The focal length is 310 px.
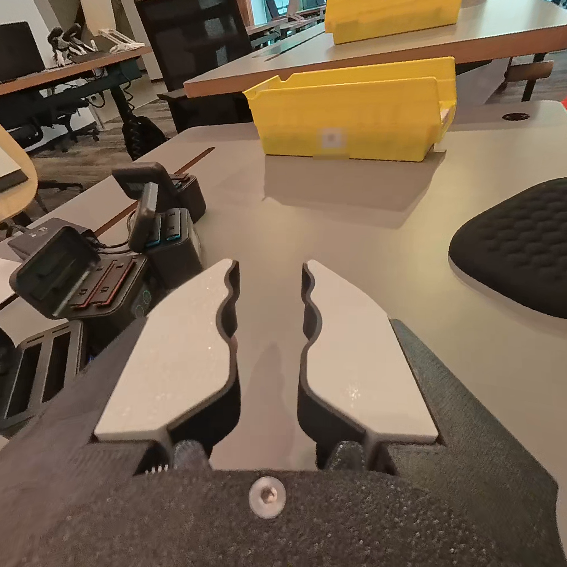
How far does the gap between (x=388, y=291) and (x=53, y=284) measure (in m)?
0.27

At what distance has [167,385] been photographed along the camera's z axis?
2.78 inches

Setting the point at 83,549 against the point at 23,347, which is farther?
the point at 23,347

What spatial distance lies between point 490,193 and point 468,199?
27 millimetres

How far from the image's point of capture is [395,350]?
0.08 metres

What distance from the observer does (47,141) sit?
3.93 m

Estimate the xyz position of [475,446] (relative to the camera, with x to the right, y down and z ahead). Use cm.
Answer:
(3.8, 3.3, 6.2)

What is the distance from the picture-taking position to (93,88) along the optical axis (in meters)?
1.67

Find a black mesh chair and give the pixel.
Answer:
[200,35]

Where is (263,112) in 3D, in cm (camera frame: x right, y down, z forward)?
(-3.3, -27.2, 49.2)

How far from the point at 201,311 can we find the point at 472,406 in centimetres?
7.4

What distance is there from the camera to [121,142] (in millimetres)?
3624

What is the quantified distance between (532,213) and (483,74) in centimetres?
45.7

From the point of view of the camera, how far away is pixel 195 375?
73 millimetres

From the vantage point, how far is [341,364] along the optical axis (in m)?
0.08

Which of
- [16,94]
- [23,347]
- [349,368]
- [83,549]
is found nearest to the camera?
[83,549]

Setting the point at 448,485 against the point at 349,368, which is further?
the point at 349,368

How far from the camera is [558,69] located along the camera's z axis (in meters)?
2.80
